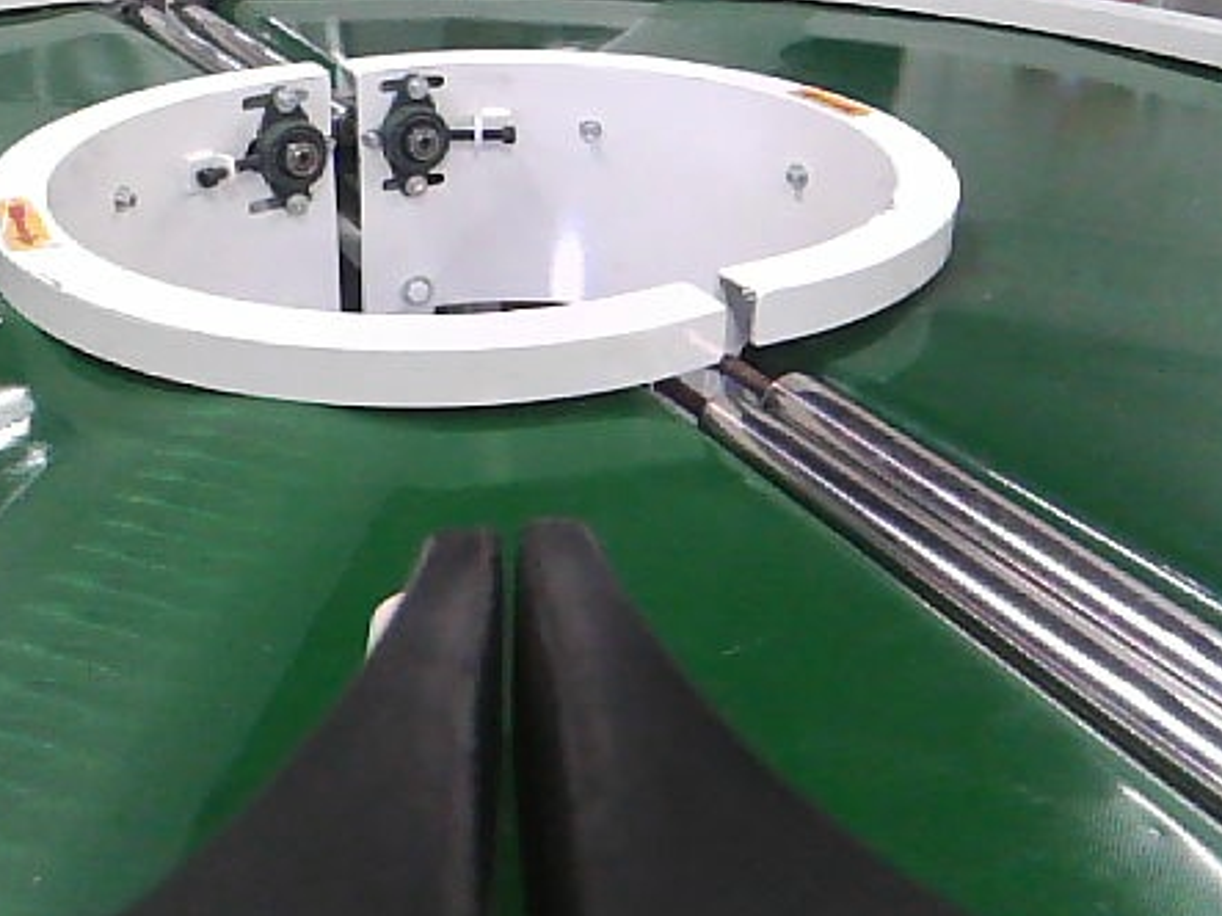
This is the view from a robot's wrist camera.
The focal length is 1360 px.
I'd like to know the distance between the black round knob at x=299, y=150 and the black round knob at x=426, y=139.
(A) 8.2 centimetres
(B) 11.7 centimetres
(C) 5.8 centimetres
(B) 11.7 centimetres
